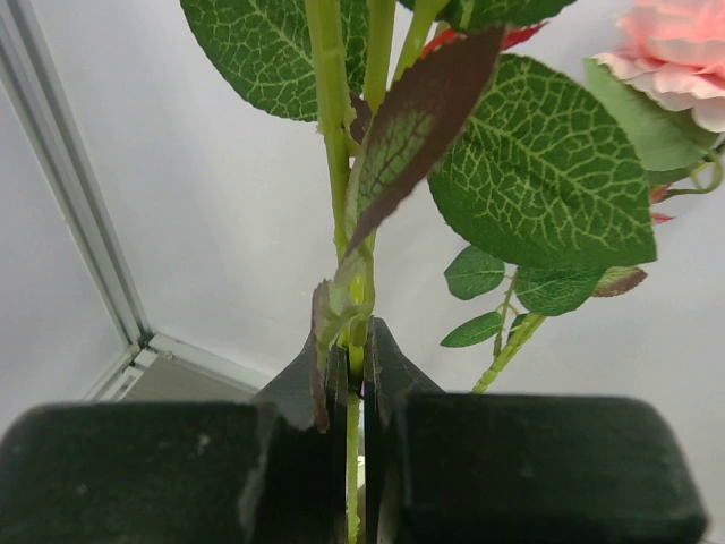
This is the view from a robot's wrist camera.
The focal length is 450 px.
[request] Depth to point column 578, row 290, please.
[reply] The distance from the camera to point column 578, row 290 is 19.7 cm.
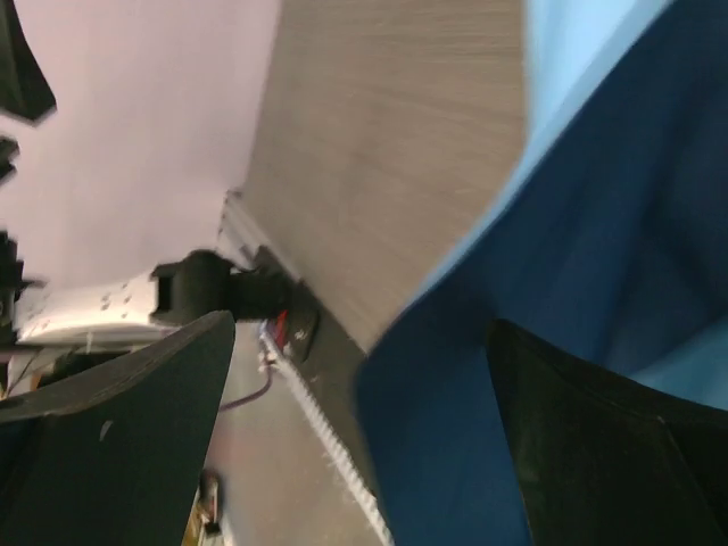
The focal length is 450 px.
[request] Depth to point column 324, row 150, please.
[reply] The distance from the camera to point column 324, row 150 is 50.8 cm.
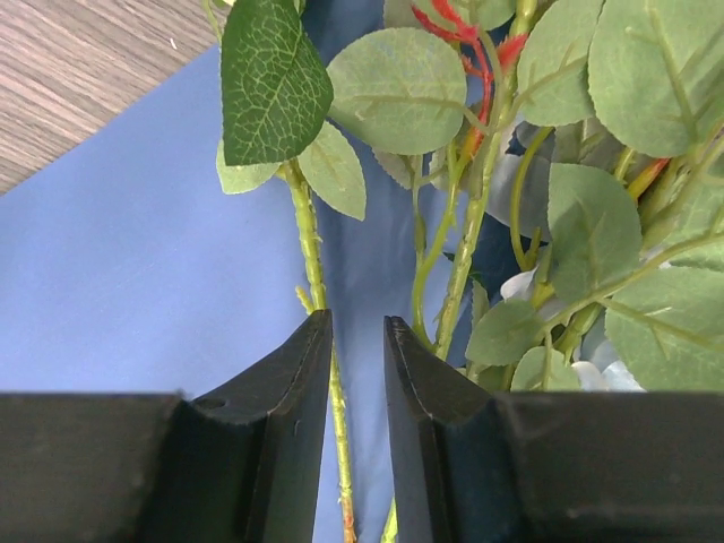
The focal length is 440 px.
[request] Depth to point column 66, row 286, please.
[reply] The distance from the camera to point column 66, row 286 is 16.3 cm.
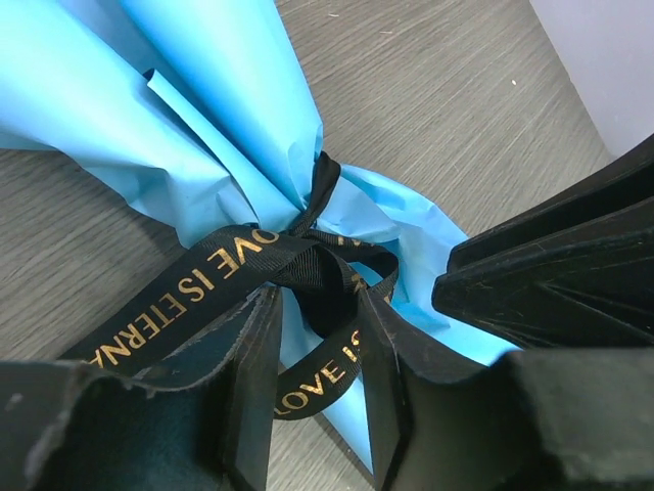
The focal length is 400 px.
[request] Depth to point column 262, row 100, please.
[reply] The distance from the camera to point column 262, row 100 is 14.3 cm.
